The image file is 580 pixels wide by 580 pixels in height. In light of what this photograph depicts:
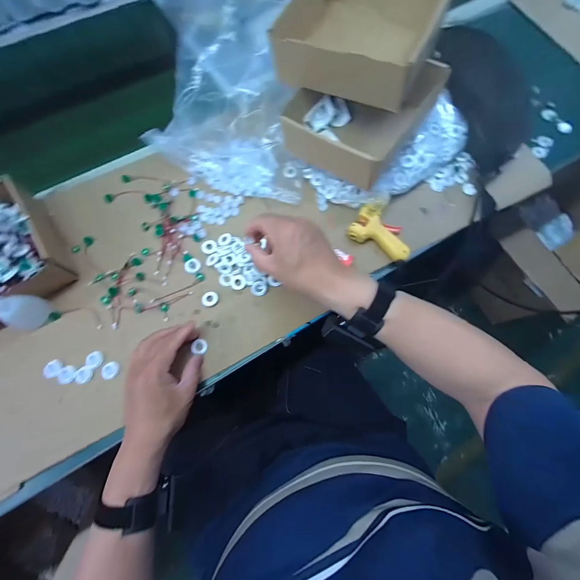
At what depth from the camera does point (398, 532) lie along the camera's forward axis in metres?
0.278

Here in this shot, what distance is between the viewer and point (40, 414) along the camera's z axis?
0.560 meters

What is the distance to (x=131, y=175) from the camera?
51.3cm

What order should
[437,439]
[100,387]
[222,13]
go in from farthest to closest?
1. [437,439]
2. [100,387]
3. [222,13]

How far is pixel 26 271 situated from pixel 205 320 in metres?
0.249

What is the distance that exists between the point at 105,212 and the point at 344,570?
1.914 feet

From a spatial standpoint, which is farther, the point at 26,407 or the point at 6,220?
the point at 26,407

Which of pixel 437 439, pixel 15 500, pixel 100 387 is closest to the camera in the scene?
pixel 15 500

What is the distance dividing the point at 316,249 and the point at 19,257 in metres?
0.422

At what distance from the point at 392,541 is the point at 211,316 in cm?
34.5

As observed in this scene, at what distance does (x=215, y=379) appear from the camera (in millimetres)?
422

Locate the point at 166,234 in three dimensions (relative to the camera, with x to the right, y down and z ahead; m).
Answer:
(-0.206, -0.093, 0.477)

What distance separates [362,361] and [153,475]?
91.1 cm

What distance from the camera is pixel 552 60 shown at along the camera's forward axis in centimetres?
64.3

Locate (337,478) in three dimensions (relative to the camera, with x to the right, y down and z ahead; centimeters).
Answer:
(6.0, 23.8, 36.1)

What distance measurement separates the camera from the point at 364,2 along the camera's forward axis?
473 millimetres

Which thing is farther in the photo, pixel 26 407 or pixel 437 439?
pixel 437 439

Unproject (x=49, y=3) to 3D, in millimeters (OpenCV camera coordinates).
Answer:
(-533, -635, 632)

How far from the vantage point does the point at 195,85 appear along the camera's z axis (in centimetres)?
46.3

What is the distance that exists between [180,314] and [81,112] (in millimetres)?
719

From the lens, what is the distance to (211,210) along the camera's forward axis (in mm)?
491

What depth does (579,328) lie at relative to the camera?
1.162 metres

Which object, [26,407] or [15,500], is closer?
[15,500]
